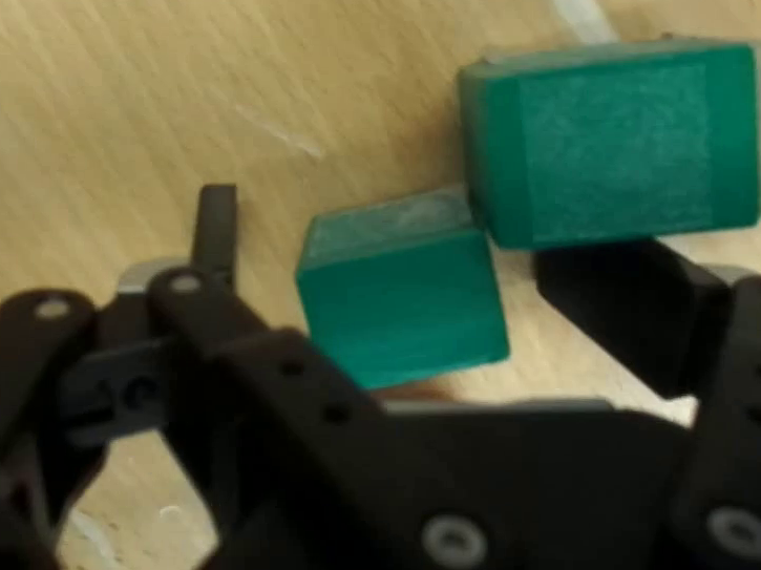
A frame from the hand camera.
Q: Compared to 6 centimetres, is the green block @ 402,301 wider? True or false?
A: false
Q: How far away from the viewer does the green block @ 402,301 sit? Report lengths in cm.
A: 12.9 centimetres
